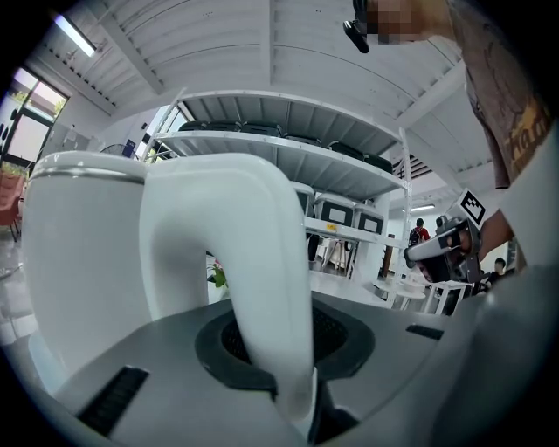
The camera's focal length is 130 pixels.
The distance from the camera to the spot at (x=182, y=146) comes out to 831 millimetres.
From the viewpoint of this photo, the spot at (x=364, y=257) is 1142 millimetres away.
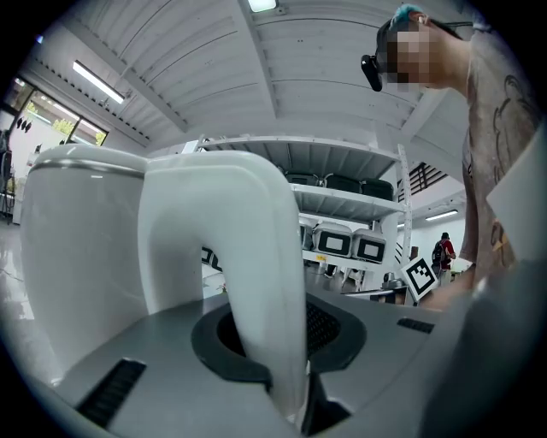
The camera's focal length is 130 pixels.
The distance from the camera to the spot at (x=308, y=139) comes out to 906 millimetres.
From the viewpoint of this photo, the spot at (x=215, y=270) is 1066 millimetres away.
